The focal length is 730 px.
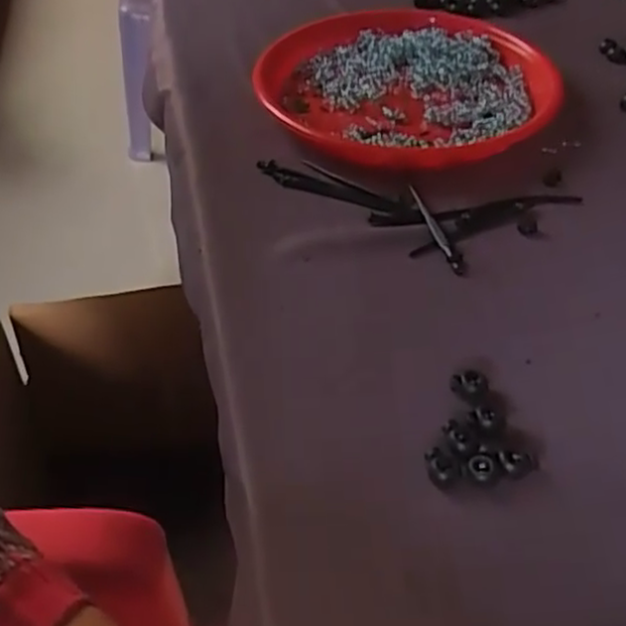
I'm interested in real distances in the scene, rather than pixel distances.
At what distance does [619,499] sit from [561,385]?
0.068 metres

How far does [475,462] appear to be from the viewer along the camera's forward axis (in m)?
0.378

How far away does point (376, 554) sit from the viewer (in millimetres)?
353

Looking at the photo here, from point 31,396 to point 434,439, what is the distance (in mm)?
605

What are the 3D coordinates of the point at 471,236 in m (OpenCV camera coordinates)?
(0.108, -0.054, 0.509)

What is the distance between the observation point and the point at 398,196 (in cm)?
53.5

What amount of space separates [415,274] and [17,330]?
0.489m

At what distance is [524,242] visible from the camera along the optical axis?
51.1 centimetres

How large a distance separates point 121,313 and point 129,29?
0.730 meters

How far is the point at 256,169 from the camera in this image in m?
0.564

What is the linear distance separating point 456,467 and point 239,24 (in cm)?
72.2

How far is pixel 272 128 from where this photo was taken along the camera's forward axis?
0.578 metres

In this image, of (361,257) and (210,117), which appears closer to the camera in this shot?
(361,257)

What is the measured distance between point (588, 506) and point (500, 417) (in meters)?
0.056

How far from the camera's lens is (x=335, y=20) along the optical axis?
688 mm

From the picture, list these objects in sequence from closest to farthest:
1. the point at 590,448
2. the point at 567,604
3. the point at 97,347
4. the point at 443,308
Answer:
the point at 567,604 → the point at 590,448 → the point at 443,308 → the point at 97,347

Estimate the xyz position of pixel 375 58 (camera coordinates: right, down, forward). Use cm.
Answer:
(6.0, -24.2, 67.2)

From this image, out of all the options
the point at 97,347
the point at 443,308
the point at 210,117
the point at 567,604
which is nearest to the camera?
the point at 567,604

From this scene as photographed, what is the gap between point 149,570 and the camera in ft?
1.263

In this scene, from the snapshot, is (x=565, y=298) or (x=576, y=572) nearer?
(x=576, y=572)

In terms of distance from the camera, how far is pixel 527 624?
0.334 m

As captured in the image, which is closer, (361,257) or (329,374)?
(329,374)

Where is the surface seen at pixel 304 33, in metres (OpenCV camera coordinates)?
(-0.008, -0.270, 0.677)
